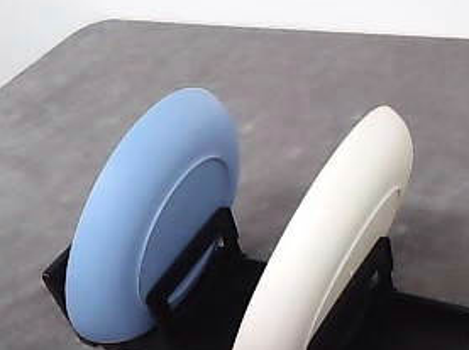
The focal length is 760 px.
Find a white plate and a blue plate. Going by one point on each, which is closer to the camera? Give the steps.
White plate: at (347, 212), depth ≈ 38.8 cm
Blue plate: at (170, 171), depth ≈ 49.1 cm
Comparison: 38.8 < 49.1
Closer to the camera: white plate
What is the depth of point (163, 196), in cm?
49.6
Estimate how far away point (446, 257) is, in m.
0.590
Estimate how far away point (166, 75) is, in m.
0.941
